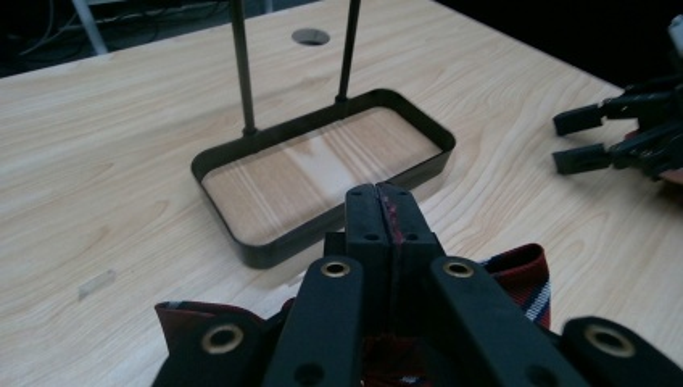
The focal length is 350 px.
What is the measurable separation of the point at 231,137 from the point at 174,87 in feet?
0.327

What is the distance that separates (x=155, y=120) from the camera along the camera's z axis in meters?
0.321

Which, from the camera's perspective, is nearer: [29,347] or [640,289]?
[29,347]

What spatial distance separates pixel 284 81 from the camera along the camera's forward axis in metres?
0.380

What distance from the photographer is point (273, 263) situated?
233mm

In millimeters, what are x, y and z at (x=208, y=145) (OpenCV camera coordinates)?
(-117, -42, 306)

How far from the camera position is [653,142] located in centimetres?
26.9

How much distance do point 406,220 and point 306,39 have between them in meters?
0.415

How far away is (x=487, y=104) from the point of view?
1.275ft

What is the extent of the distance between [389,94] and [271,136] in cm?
12.4

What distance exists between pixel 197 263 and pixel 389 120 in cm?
21.2

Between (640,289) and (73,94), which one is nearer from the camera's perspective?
(640,289)

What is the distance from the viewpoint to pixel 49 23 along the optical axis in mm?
1532

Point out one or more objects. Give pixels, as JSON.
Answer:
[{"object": "cloth", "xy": [525, 268]}]

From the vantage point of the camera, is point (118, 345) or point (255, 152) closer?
point (118, 345)

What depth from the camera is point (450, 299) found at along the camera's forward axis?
0.063 metres

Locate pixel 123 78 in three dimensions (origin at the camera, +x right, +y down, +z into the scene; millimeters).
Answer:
(-226, -120, 359)

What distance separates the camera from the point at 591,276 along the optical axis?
255 millimetres
